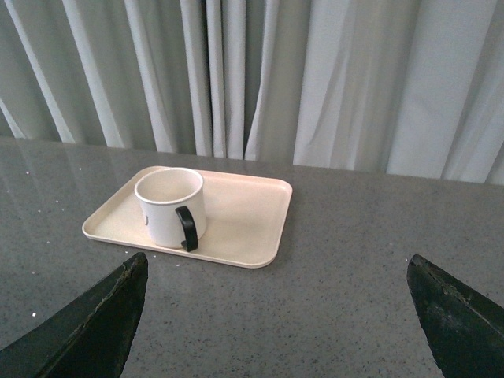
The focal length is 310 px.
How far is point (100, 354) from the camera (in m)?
0.074
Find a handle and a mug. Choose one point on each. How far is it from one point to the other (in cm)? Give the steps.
Handle: at (190, 244), depth ~ 40.8 cm
Mug: at (168, 193), depth ~ 48.3 cm
Difference in the image plane ~ 8.2 cm
Depth difference = 48.3 - 40.8 = 7.5 cm
Straight-line distance = sqrt(difference in the image plane**2 + depth difference**2) = sqrt(8.2**2 + 7.5**2) = 11.1 cm
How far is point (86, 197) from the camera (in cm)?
57.1
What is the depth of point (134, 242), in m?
0.463
